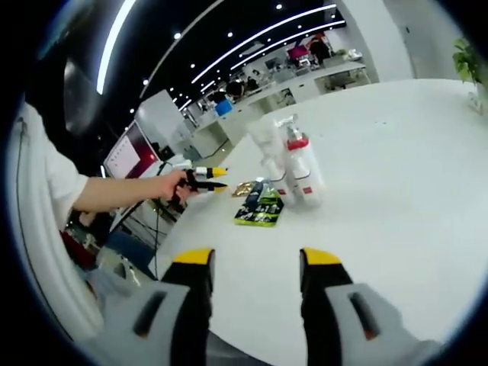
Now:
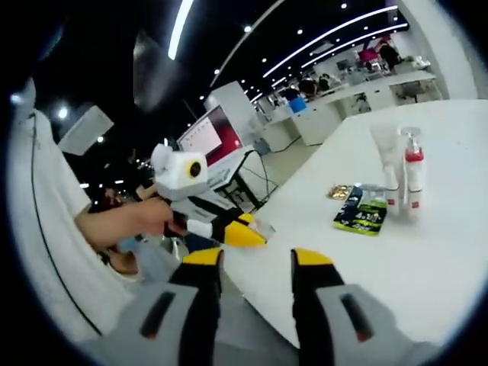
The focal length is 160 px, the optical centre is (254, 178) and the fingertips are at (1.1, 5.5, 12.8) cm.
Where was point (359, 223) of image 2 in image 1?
[258, 216]
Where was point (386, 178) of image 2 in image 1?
[267, 170]
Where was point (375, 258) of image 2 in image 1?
[274, 247]
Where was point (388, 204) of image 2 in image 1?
[280, 194]
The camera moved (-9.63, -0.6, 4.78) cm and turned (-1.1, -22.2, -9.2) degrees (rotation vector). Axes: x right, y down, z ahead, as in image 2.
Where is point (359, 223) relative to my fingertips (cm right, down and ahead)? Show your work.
In image 1: (258, 216)
Lens distortion: too large to triangulate
Depth by eye ~ 27.8 cm
Right of the camera ~ 22.2 cm
Down from the camera ~ 9.6 cm
Offset = (right, down, depth) - fingertips = (22.2, 9.6, 27.8) - (1.1, 5.5, 12.8) = (21.1, 4.1, 15.0) cm
Between the fingers? no
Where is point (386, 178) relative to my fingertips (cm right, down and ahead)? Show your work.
In image 1: (267, 170)
Lens distortion: too large to triangulate
Depth by eye ~ 20.8 cm
Right of the camera ~ 22.7 cm
Down from the camera ~ -0.1 cm
Offset = (right, down, depth) - fingertips = (22.7, -0.1, 20.8) - (1.1, 5.5, 12.8) = (21.6, -5.6, 8.0) cm
Between the fingers? no
